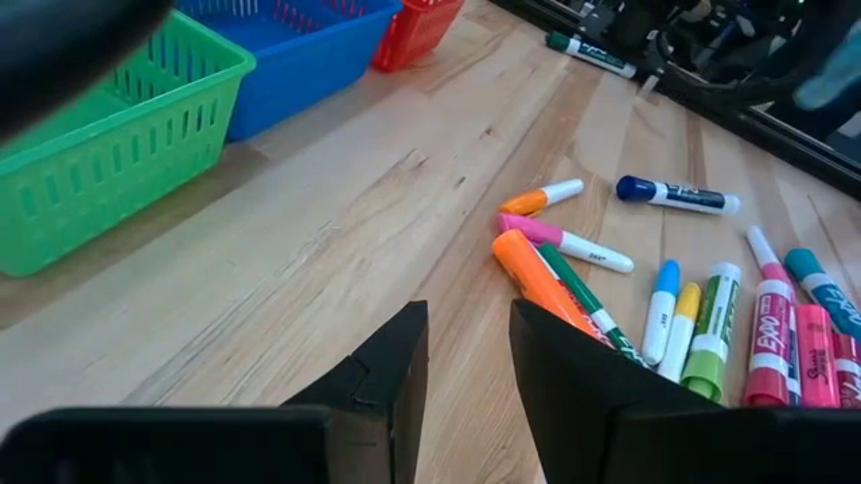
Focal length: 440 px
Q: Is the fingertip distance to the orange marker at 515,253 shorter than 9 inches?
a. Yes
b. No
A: a
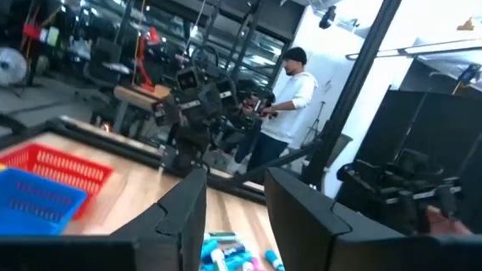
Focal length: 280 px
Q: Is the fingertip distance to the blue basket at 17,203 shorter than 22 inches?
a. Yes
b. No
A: a
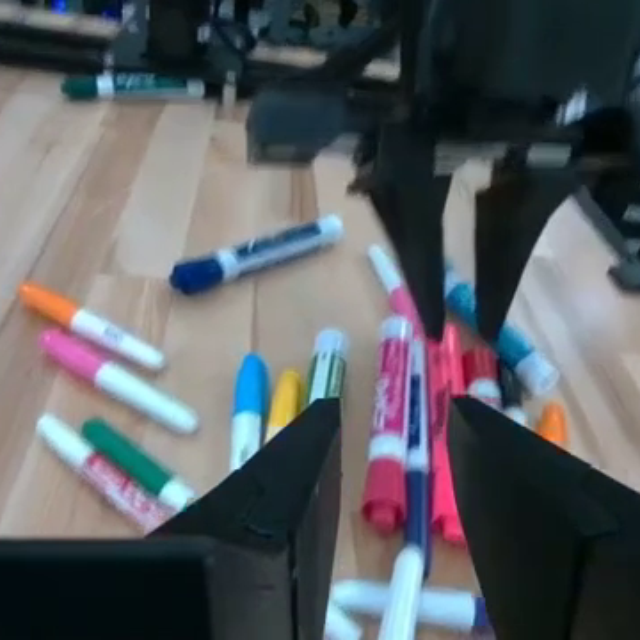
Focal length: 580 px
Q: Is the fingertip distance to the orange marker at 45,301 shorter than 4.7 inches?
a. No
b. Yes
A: a
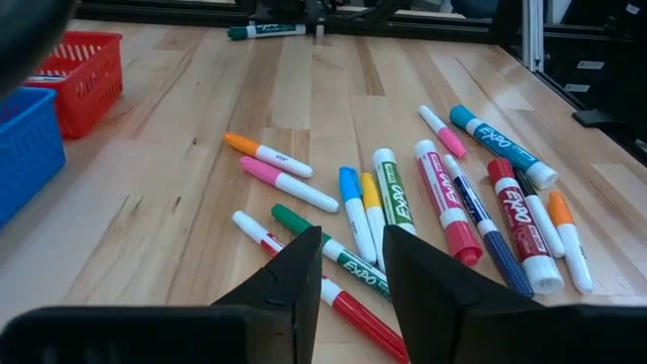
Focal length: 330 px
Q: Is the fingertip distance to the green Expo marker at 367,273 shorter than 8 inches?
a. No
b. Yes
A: b
